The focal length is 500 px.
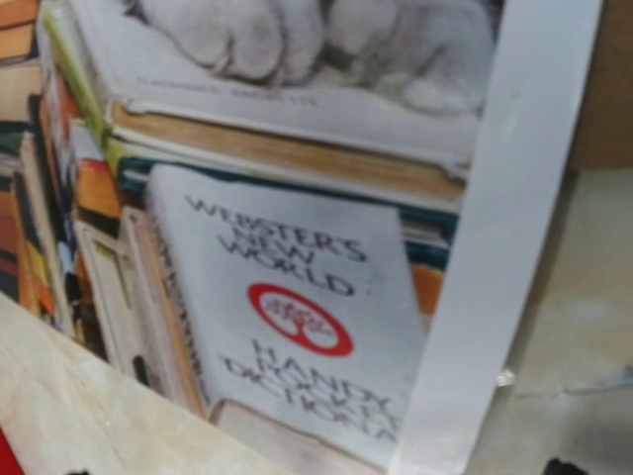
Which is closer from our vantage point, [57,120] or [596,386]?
[596,386]

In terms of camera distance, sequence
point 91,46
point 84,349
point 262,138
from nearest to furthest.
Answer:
point 262,138 → point 91,46 → point 84,349

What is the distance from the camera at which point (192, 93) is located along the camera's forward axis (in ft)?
0.40

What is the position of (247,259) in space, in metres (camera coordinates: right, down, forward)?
(-0.016, 0.005, 0.123)

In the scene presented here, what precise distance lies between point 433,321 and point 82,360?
0.14 meters

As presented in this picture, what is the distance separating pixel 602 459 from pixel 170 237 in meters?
0.12

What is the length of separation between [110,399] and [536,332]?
0.15 metres

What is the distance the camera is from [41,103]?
15.3 centimetres

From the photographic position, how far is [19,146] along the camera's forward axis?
0.17 meters

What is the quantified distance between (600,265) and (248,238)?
7.7cm

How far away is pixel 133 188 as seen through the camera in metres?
0.14

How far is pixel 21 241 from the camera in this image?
0.18 metres

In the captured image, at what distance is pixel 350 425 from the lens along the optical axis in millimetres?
120

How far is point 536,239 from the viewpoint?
0.09m

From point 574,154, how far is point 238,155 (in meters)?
0.07

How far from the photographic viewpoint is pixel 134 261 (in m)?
0.14

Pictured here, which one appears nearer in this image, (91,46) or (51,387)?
(91,46)

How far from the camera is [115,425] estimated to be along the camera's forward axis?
7.01 inches

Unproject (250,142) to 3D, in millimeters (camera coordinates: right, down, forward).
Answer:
(-14, -22, 115)

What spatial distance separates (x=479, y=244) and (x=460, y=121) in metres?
0.02

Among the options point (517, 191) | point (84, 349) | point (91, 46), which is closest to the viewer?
point (517, 191)

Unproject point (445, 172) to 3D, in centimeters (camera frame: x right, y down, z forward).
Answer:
(2.6, -1.2, 9.4)

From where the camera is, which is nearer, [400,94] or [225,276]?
[400,94]
